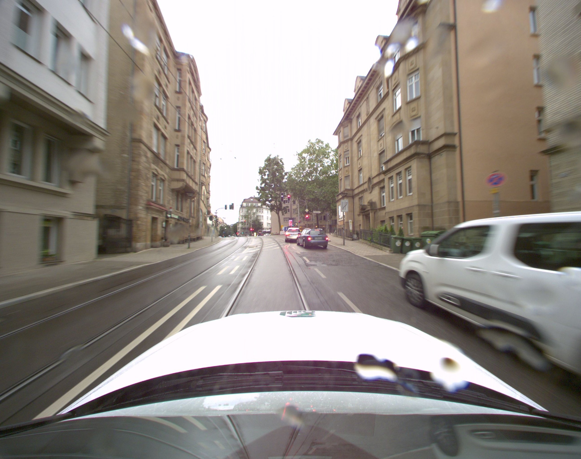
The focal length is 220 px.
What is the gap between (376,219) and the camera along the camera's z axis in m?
21.4

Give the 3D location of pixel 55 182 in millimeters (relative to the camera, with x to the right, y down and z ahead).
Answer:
(-9581, -1809, 8692)

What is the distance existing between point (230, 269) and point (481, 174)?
15256mm

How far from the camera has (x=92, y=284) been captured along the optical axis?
20.1 ft

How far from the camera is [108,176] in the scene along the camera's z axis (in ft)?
44.0

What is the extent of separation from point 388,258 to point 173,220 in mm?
18508

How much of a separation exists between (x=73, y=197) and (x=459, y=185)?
769 inches

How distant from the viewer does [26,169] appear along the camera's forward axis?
25.2 feet

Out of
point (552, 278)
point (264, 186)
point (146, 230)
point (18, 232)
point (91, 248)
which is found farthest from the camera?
point (264, 186)

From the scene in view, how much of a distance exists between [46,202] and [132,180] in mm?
5878

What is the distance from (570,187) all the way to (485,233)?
8.50 m

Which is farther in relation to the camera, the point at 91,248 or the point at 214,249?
the point at 214,249

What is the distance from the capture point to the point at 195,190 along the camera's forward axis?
78.6 ft

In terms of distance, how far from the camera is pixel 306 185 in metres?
55.2

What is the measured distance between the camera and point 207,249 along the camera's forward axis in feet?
52.4

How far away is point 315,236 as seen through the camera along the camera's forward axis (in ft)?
50.2

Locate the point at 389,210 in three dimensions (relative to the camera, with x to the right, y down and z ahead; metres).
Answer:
(7.59, -1.37, 17.33)

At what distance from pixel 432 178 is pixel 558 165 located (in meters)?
6.34

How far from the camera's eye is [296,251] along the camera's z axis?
1401 cm

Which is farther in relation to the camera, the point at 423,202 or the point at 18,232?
the point at 423,202

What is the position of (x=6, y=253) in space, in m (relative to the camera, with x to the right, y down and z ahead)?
(-9.03, 0.79, 6.81)

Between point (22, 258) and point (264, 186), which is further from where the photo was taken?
point (264, 186)

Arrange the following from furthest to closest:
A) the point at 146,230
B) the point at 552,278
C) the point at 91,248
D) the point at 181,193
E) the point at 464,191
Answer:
1. the point at 181,193
2. the point at 146,230
3. the point at 464,191
4. the point at 91,248
5. the point at 552,278
